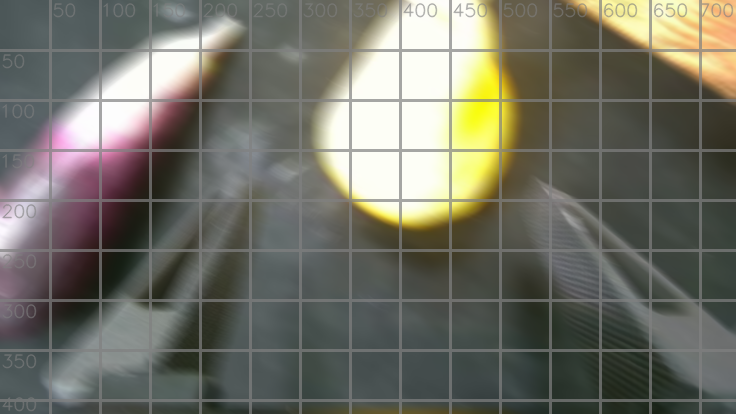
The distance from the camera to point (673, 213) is 6 inches.
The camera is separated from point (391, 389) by 7 inches.
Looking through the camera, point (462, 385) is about 6 inches away.
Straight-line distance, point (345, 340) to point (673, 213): 6 inches.
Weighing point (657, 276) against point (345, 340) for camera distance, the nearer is point (657, 276).
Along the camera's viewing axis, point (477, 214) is 7 inches out.
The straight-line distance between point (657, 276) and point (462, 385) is 4 inches.
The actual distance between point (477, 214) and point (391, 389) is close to 3 inches.
